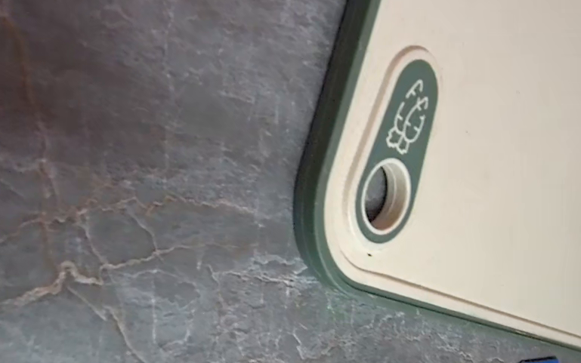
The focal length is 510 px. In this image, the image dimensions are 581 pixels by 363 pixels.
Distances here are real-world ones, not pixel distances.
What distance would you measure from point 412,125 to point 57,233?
0.453ft

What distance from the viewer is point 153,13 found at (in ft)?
0.47

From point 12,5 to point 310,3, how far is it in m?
0.10

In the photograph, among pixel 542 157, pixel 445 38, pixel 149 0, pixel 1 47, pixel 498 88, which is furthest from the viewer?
pixel 542 157

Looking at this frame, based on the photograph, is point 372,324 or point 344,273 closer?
point 344,273

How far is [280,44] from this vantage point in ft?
0.58

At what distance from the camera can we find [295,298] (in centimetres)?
19.5

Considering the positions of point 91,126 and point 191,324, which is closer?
point 91,126

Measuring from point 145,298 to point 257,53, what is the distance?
0.268 feet

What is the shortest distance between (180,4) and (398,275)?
0.434 feet

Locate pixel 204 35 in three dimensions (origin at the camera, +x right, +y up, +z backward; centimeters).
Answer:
(-2.7, 4.1, -15.5)

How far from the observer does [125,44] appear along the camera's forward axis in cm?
13.7

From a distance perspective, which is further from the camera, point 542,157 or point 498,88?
point 542,157

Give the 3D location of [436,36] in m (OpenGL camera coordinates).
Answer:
(0.050, 0.050, -0.217)

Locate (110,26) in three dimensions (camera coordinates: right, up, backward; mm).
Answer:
(-49, 40, -133)

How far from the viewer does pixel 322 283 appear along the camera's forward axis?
0.20 meters

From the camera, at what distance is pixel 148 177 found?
5.76 inches

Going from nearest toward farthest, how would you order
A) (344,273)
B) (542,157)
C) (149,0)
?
(149,0) < (344,273) < (542,157)

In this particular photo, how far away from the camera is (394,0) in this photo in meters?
0.20

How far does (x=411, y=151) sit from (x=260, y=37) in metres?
0.08

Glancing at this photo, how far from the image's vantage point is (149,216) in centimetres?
14.8

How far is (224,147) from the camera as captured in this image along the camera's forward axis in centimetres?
16.5

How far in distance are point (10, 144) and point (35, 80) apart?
0.67 inches
